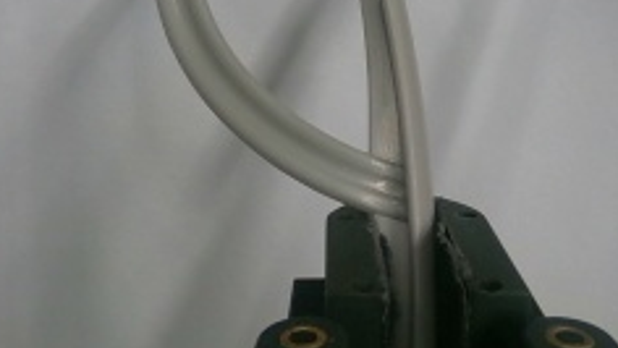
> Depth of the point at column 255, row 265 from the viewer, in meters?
0.157 m or so.
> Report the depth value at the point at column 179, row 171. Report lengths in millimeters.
167 mm or so.
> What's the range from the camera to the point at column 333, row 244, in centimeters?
Looks like 9.2 cm.
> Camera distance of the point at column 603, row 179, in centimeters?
I'd estimate 18.4 cm.
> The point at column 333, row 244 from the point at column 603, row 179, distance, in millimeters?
roughly 132 mm
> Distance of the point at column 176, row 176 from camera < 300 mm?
yes
